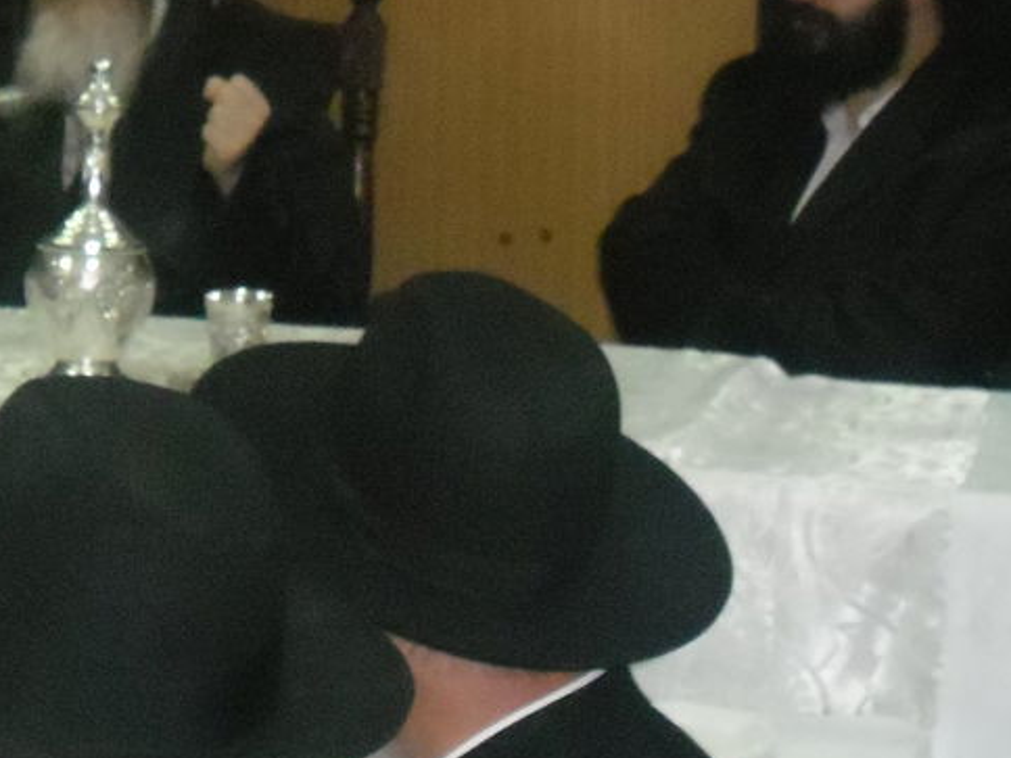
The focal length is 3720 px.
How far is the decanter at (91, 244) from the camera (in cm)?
410.6
